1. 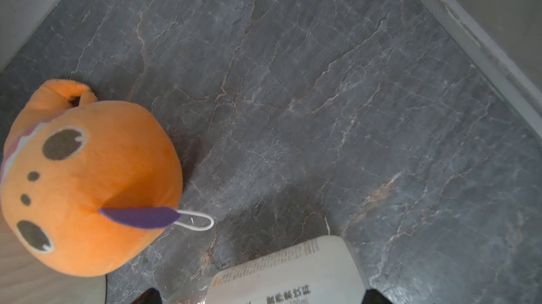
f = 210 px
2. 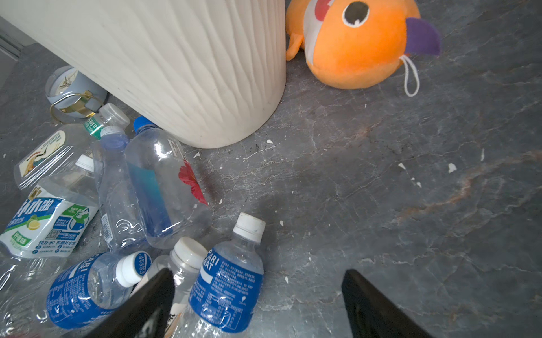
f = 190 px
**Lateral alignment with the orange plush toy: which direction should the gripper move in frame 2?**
right

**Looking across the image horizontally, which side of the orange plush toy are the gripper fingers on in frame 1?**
right

